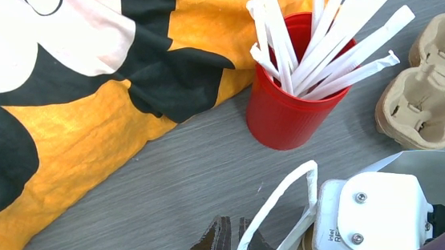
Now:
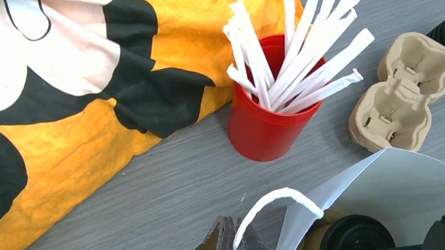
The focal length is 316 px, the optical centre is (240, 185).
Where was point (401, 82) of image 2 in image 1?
[435, 67]
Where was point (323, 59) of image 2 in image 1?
[353, 41]
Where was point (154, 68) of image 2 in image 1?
[171, 48]
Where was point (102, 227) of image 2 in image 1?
[114, 213]
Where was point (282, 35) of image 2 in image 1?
[309, 14]
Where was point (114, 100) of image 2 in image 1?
[128, 82]
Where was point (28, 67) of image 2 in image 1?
[39, 45]
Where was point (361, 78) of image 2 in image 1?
[397, 61]
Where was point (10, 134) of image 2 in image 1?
[21, 115]
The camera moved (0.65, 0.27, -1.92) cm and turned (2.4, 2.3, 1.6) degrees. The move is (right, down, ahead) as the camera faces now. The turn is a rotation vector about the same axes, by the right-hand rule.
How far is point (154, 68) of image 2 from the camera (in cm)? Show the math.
Same point in image 1: (171, 48)
Lens distortion: small
With the camera's turn undone = (171, 48) rotated by (-2.4, -2.3, -1.6) degrees = (155, 64)
Parallax in y = 64 − 68 = -4 px, too small to triangulate
Depth by eye ≈ 33.3 cm
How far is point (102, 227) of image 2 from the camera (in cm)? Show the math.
Same point in image 1: (114, 213)
Lens distortion: small
With the camera's turn undone = (114, 213) rotated by (-2.4, -2.3, -1.6) degrees = (99, 231)
Parallax in y = 231 − 227 = 4 px, too small to triangulate
Depth by eye ≈ 43.5 cm
